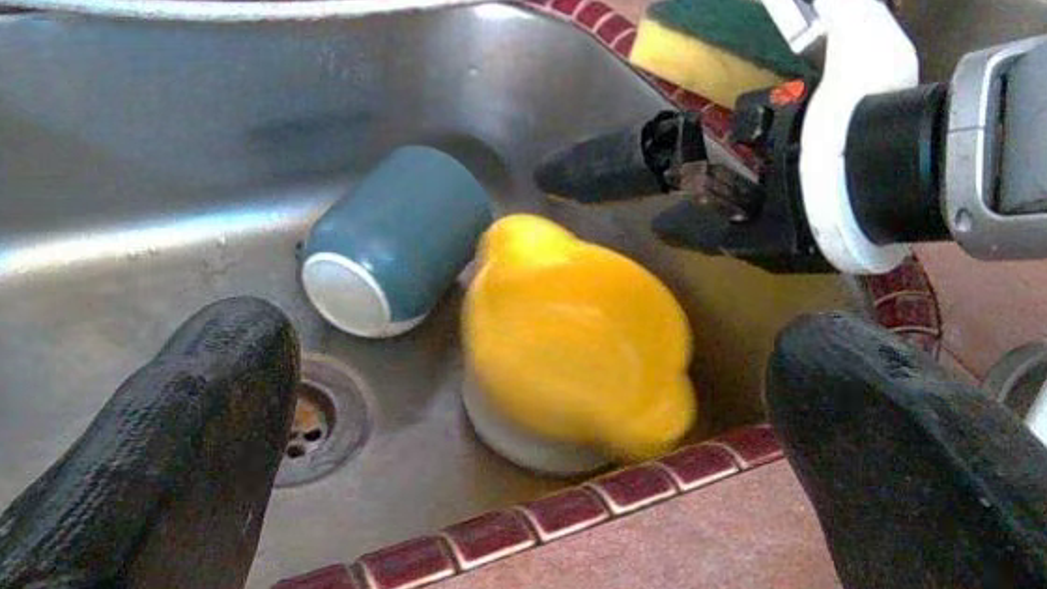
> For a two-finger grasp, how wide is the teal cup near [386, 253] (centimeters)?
7.4 cm
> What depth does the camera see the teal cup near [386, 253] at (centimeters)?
39.0 cm
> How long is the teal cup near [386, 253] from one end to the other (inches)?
4.5 in
